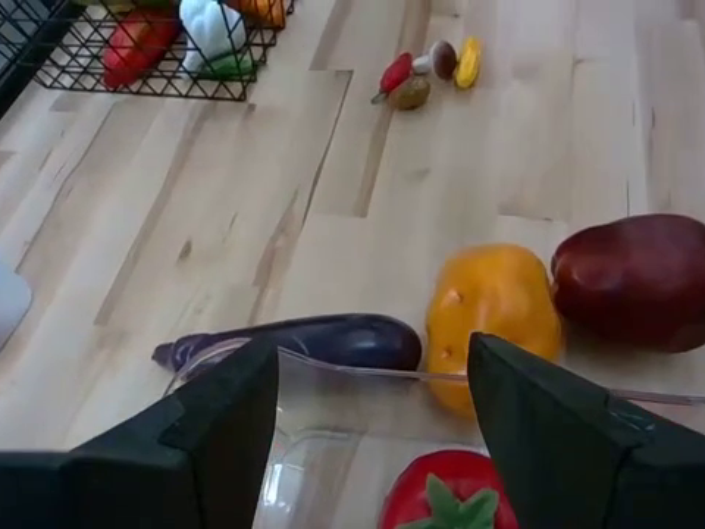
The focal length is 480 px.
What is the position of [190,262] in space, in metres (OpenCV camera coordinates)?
(-0.118, -0.002, 0.340)

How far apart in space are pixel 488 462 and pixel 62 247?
1.141 feet

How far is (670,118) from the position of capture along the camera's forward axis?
1.113 feet

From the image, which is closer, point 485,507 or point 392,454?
point 485,507

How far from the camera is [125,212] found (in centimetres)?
37.7

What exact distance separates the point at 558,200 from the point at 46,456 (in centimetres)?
33.1

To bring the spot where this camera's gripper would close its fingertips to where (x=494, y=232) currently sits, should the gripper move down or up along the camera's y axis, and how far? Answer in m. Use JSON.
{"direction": "up", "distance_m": 0.041}

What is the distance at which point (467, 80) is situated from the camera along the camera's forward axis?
0.376 meters

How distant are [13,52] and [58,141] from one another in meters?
0.153

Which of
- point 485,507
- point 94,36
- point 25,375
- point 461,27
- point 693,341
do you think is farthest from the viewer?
point 94,36

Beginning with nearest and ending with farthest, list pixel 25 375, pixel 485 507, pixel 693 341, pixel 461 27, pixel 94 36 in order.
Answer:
1. pixel 485 507
2. pixel 693 341
3. pixel 25 375
4. pixel 461 27
5. pixel 94 36

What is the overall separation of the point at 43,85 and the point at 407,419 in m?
0.498

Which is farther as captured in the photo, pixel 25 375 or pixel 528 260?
pixel 25 375

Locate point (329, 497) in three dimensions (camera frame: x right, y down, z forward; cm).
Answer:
(-1.2, 12.3, 24.9)

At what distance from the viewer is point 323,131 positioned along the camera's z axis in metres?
0.386

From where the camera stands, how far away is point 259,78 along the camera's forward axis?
1.422 feet

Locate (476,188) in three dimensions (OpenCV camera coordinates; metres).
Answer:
(0.086, -0.052, 0.334)

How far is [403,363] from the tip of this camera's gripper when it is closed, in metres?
0.145

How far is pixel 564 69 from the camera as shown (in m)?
0.379

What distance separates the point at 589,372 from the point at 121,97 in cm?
46.0

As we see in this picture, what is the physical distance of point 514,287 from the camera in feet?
0.748

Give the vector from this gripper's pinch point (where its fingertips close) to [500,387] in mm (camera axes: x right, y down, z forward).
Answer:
(22, 3, -19)

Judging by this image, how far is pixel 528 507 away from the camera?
0.268ft

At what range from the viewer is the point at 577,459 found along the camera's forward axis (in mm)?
67

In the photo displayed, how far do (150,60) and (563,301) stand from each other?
438 millimetres

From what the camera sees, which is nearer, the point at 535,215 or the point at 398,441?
the point at 398,441

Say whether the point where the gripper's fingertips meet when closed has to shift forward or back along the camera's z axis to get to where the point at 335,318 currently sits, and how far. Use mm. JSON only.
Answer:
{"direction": "forward", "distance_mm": 156}
